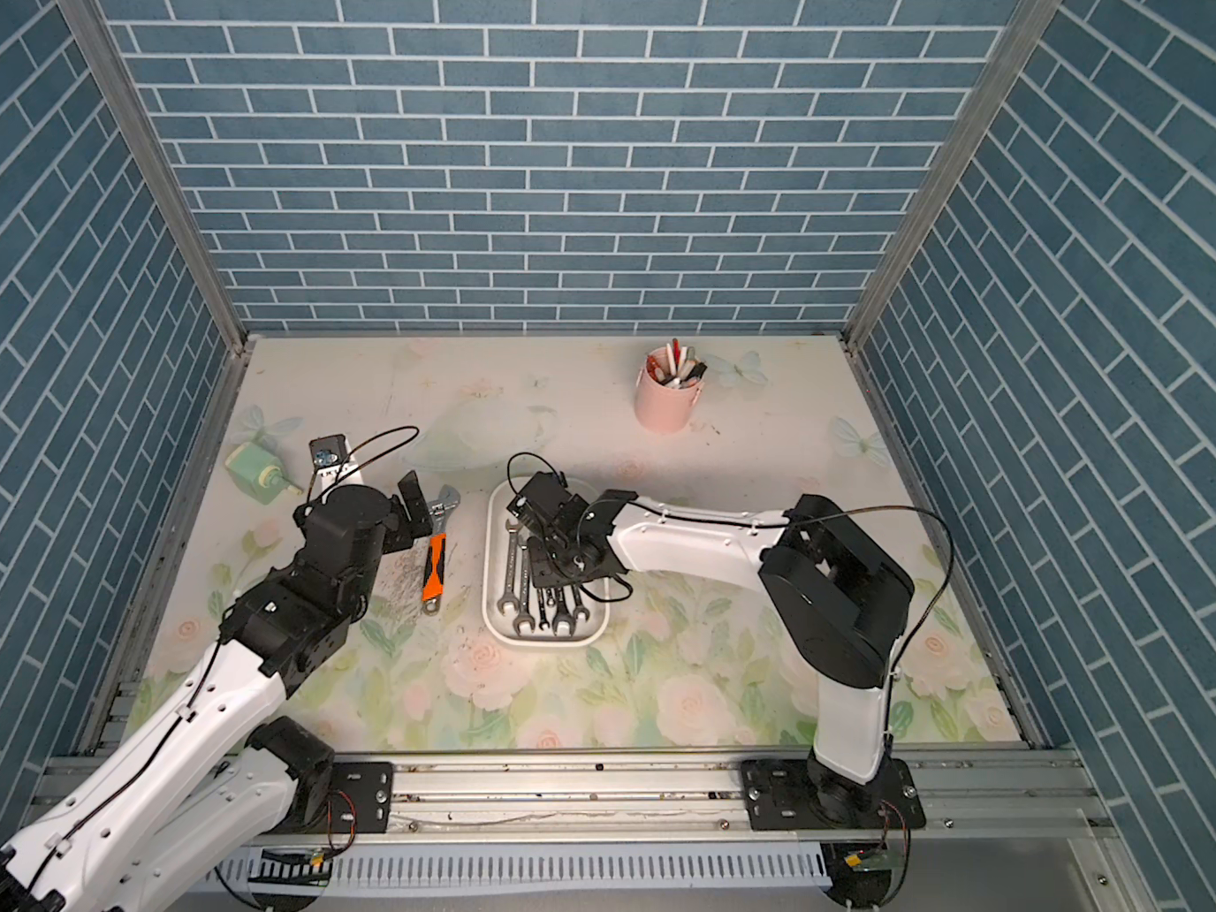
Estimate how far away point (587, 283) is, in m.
1.173
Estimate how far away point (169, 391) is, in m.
1.041
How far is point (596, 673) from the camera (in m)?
0.848
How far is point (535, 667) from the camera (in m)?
0.852
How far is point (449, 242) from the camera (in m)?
1.109
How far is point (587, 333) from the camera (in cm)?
126.8
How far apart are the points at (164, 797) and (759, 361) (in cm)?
107.6
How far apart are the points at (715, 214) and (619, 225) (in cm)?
15.7
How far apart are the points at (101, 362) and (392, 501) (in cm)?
48.7
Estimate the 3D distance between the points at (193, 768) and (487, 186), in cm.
84.2
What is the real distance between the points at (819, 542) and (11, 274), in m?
0.870
